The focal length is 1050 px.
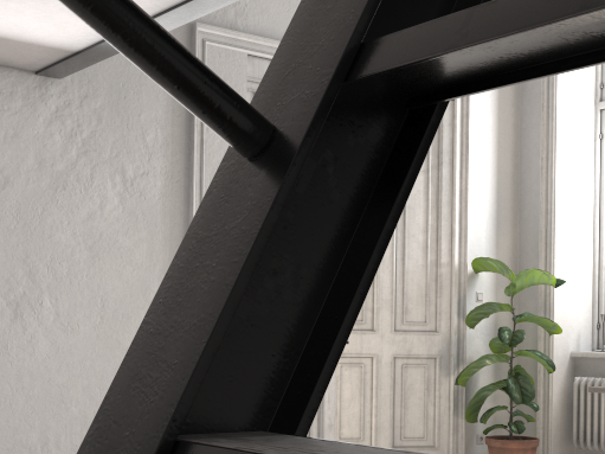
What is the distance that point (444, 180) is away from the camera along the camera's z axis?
7.86 m

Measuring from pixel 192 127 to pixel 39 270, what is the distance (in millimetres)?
1323

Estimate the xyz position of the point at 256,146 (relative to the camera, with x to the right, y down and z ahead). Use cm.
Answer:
(-3, -4, 59)

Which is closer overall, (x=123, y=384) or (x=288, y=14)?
(x=123, y=384)

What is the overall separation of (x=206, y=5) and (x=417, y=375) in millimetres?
3867

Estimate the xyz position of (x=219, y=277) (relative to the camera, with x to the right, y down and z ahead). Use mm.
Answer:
(-43, 27, 546)

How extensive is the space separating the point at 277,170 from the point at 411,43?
96 mm

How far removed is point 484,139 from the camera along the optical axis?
810 centimetres

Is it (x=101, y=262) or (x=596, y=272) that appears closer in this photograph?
(x=101, y=262)

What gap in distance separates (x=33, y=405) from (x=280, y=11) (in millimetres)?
3003

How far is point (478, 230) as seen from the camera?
8.00 metres

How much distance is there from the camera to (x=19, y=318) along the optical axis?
18.9 feet

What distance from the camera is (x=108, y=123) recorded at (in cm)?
619

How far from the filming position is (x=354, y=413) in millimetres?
7547

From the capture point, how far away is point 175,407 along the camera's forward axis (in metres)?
0.51

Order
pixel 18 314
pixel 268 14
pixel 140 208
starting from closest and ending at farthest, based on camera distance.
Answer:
pixel 18 314, pixel 140 208, pixel 268 14

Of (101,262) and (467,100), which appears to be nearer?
(101,262)

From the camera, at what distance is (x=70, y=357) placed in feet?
19.4

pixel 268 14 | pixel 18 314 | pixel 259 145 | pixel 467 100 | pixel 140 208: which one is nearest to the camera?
pixel 259 145

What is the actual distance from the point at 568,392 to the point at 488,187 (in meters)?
1.69

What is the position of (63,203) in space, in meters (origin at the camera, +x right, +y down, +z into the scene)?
(-1.35, -0.13, 5.99)

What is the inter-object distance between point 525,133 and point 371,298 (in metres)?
1.87

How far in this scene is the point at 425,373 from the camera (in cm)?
769
